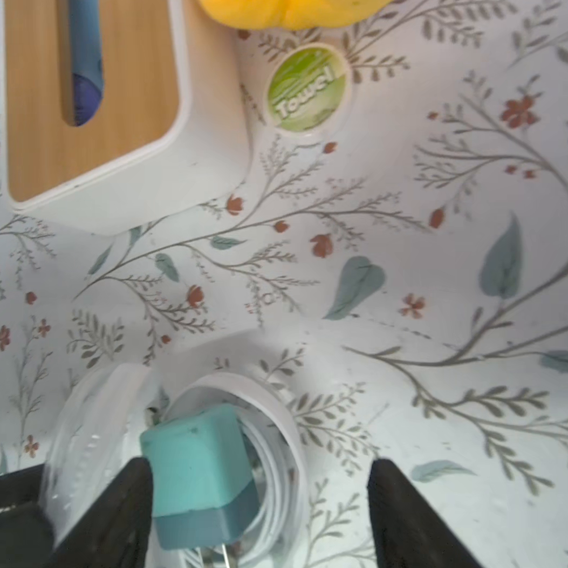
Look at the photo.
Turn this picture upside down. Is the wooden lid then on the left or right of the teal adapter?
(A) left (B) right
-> B
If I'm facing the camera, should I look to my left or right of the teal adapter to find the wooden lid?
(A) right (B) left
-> A
